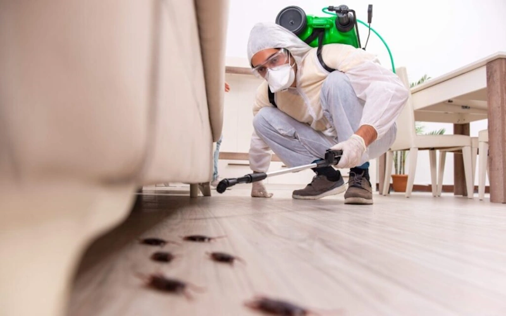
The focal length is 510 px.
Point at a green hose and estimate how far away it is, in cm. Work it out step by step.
Pixel: (374, 31)
Endpoints: (324, 7), (394, 66)
Apparent size = sqrt((394 - 324)^2 + (66 - 7)^2) = 92 px
Real size ≈ 54.4 cm
Depth = focal length * real size / apparent size = 510 * 54.4 / 92 = 301.6 cm
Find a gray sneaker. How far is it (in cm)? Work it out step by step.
Pixel: (320, 188)
Endpoints: (291, 194), (344, 182)
Apparent size = sqrt((344 - 291)^2 + (194 - 182)^2) = 54 px
Real size ≈ 28.1 cm
Depth = focal length * real size / apparent size = 510 * 28.1 / 54 = 265.4 cm
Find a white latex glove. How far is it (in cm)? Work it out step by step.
Pixel: (350, 151)
Endpoints: (340, 168), (360, 136)
Apparent size = sqrt((360 - 340)^2 + (168 - 136)^2) = 38 px
Real size ≈ 15.5 cm
Depth = focal length * real size / apparent size = 510 * 15.5 / 38 = 208.0 cm
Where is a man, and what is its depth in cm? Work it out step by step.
Pixel: (320, 111)
Endpoints: (259, 24), (371, 203)
Apparent size = sqrt((371 - 259)^2 + (203 - 24)^2) = 211 px
Real size ≈ 101.6 cm
Depth = focal length * real size / apparent size = 510 * 101.6 / 211 = 245.6 cm
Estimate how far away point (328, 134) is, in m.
2.610
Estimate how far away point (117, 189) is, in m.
0.942
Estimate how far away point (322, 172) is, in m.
2.664
